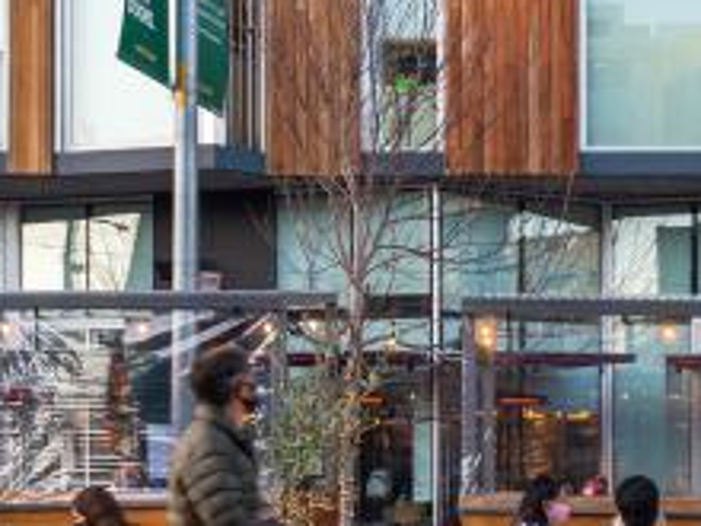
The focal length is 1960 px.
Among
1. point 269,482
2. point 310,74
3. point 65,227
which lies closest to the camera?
point 269,482

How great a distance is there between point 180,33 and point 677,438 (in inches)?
230

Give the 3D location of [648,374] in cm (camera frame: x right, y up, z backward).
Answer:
(227, -85, -1484)

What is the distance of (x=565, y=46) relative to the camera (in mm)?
22894

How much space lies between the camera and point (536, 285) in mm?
23837

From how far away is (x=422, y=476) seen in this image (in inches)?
897

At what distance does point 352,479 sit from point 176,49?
13.3 feet

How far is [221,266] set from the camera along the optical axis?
2463 centimetres

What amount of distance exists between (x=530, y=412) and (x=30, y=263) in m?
12.2

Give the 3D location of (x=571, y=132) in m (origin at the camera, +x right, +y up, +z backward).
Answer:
(2.57, 1.53, -22.84)

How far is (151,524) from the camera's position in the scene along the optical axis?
46.8ft

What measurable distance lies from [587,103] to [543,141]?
2.70 ft

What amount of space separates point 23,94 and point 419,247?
5036mm

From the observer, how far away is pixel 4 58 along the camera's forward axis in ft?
80.2

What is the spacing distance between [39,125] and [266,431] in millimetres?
10578

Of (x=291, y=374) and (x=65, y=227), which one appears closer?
(x=291, y=374)

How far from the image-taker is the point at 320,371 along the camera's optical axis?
15.7 meters

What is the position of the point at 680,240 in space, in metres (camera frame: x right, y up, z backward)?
(4.09, 0.29, -24.19)

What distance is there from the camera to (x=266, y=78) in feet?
75.0

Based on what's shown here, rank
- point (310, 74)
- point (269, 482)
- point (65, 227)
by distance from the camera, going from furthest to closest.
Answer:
point (65, 227), point (310, 74), point (269, 482)

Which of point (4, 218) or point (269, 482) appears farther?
point (4, 218)

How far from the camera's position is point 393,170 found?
68.4ft

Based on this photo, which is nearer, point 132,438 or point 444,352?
point 132,438
